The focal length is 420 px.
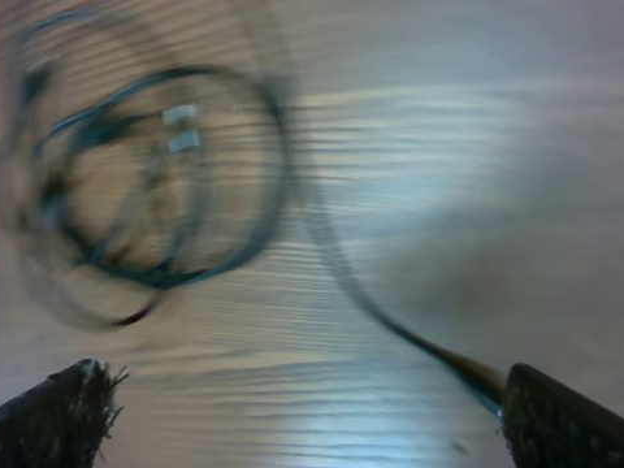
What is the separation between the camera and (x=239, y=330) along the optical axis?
0.947 feet

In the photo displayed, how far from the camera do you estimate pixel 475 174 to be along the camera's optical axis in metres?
0.23

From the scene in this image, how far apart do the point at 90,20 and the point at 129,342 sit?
23.9 centimetres

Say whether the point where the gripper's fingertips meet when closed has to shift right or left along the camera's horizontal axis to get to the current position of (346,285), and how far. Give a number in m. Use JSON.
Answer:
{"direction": "right", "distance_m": 0.021}

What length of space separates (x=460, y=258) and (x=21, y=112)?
13.62 inches

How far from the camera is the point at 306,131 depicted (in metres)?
0.26

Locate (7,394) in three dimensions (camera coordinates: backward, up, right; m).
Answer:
(-0.364, -0.139, -0.264)

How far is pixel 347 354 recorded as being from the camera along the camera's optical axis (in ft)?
0.88

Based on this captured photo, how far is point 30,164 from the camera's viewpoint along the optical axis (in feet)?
1.09

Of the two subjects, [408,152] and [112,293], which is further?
[112,293]

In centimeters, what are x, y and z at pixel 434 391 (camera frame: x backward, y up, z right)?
(-25.2, -9.5, 7.4)

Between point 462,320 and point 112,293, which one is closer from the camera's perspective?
point 462,320

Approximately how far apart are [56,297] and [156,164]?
143 mm

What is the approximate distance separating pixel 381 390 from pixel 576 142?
17.9cm

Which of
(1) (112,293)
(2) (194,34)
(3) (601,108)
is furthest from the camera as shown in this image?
(1) (112,293)

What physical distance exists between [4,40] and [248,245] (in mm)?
262

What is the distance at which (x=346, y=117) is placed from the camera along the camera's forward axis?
0.834ft

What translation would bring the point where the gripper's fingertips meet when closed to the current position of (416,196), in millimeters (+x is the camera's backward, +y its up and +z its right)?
(-151, 56, 61)

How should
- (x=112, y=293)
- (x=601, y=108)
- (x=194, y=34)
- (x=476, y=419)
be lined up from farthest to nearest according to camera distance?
(x=112, y=293)
(x=194, y=34)
(x=476, y=419)
(x=601, y=108)

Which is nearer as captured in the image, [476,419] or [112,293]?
[476,419]

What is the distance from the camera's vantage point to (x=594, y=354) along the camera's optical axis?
0.22 meters

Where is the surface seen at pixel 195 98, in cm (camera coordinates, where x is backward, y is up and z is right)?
(-28.4, 9.2, -7.8)

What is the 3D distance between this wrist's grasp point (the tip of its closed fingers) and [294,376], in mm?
194

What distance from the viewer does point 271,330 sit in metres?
0.28

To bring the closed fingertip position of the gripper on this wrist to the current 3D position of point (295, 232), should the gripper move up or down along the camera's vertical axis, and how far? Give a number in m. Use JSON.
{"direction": "up", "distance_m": 0.036}

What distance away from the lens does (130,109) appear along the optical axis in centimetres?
30.0

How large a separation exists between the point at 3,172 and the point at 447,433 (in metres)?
0.39
